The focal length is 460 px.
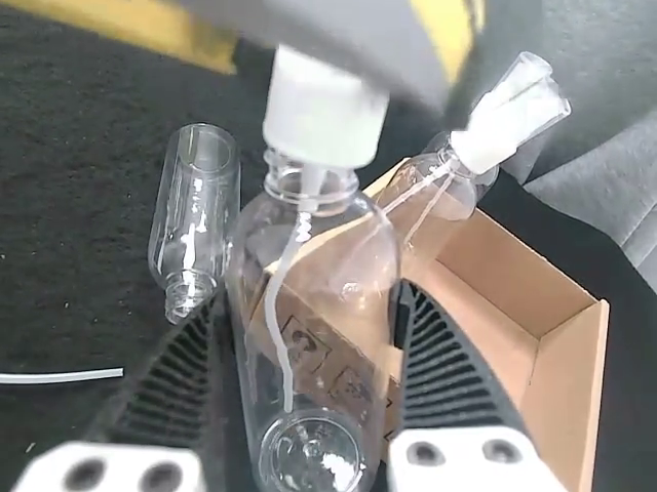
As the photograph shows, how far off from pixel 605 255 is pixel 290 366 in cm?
40.4

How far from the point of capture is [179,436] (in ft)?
0.311

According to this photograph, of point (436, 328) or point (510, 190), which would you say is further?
point (510, 190)

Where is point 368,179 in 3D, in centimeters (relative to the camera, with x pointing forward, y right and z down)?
(35.7, 3.5, -4.6)

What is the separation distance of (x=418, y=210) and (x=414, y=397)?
0.136 m

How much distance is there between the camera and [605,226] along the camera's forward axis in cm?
41.8

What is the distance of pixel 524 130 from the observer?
0.187m

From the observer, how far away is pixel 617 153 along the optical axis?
38.0cm

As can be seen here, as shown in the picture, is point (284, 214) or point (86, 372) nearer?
point (284, 214)

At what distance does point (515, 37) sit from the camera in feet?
1.252

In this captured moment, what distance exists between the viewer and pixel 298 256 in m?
0.108

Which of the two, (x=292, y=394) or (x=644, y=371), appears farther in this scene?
(x=644, y=371)

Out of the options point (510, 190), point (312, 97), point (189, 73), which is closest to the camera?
point (312, 97)

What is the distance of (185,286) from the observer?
0.650 ft

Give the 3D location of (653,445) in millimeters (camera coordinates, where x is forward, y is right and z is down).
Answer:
(288, 206, 128)

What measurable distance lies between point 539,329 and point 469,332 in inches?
2.14

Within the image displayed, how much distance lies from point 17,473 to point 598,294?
0.396 meters

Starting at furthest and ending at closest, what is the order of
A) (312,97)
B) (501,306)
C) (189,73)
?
(189,73) > (501,306) > (312,97)

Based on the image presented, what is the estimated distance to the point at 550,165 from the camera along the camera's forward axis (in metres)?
0.423

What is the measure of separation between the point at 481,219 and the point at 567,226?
7.49 inches

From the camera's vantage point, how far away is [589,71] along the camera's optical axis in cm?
36.1

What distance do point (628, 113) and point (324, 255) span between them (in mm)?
359

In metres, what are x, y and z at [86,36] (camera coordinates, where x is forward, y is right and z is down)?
(0.335, -0.169, -0.146)
